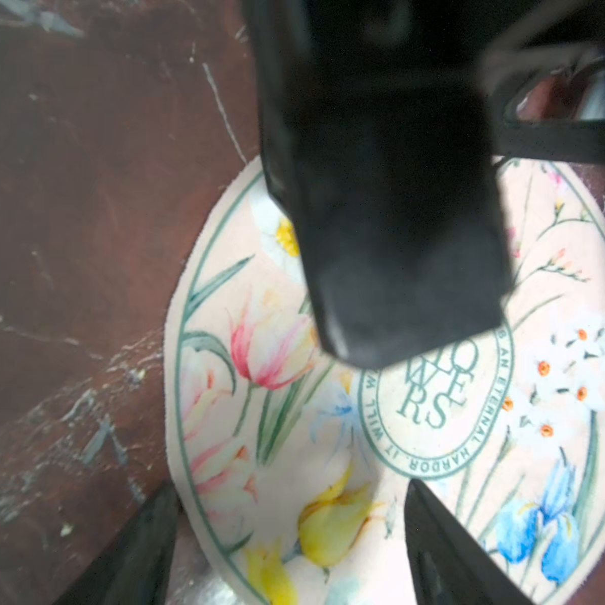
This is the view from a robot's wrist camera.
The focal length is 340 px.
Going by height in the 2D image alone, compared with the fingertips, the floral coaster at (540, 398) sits higher.
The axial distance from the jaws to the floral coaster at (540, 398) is 33 millimetres.
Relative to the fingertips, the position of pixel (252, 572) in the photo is lower.
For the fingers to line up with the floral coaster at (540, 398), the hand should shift 91 millimetres to the right.
